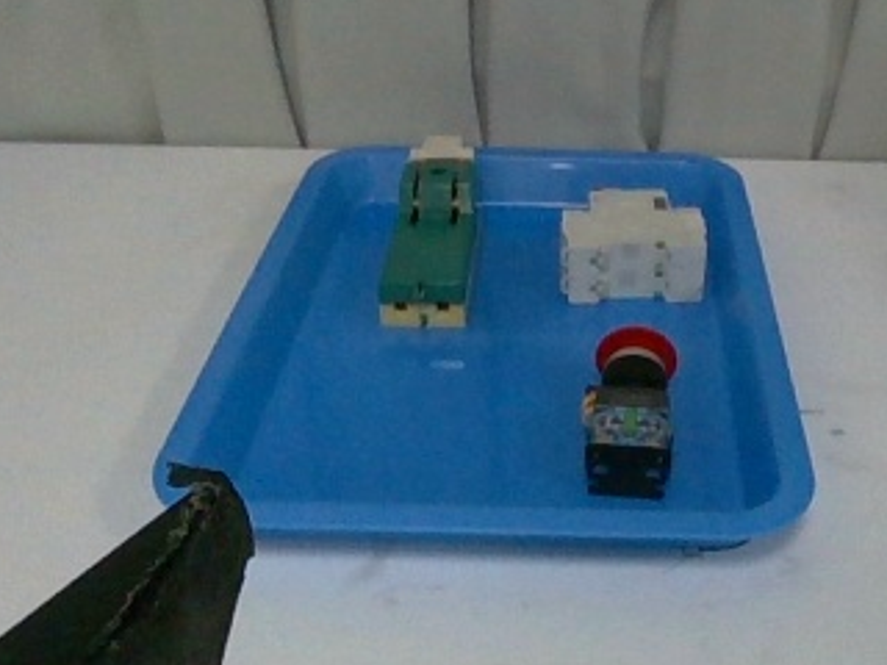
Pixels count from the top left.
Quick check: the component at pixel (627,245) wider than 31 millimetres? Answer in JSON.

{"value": true}

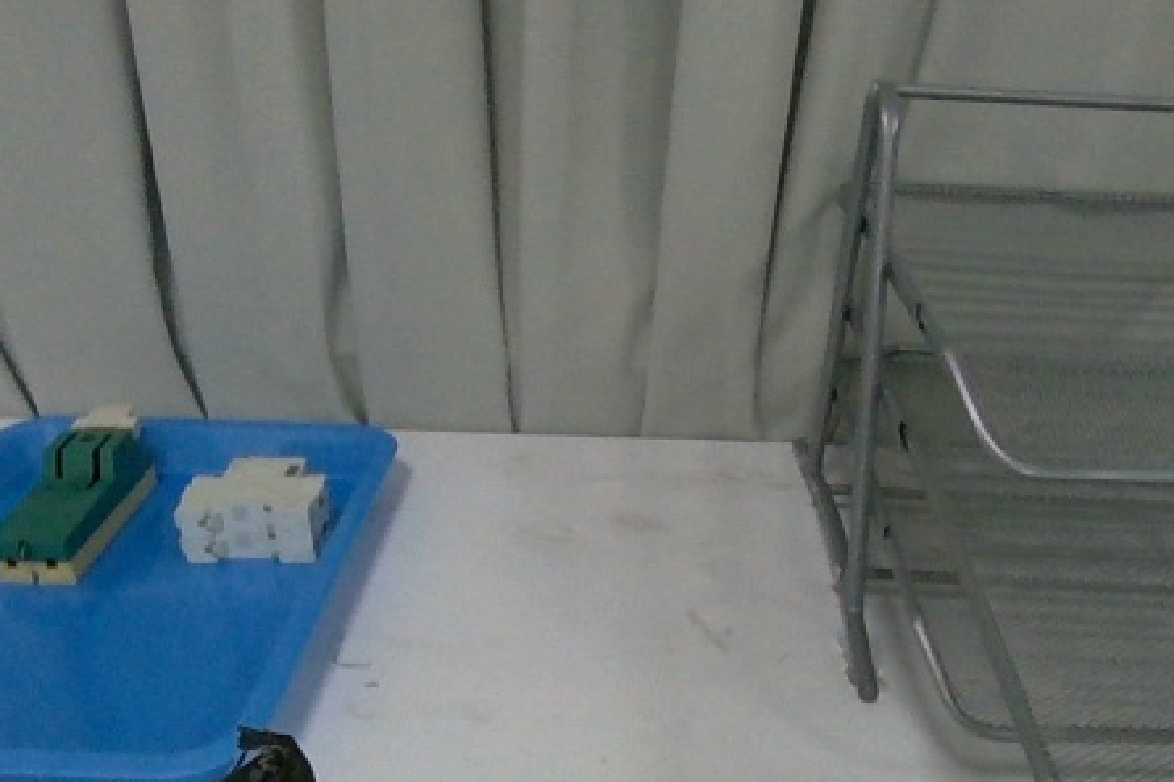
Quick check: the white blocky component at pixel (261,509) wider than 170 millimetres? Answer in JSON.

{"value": false}

